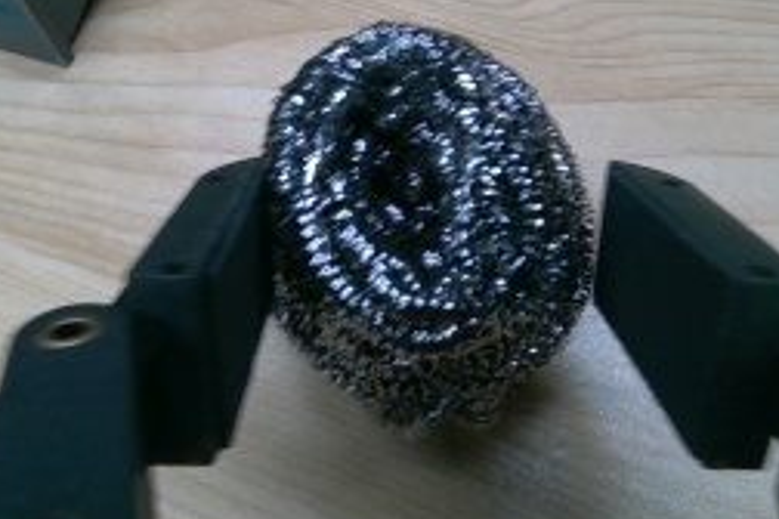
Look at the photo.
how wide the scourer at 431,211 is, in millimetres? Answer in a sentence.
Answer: The estimated width of the scourer at 431,211 is 51 millimetres.
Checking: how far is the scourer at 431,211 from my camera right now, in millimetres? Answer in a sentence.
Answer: In camera coordinates, the scourer at 431,211 has a depth of 88 millimetres.
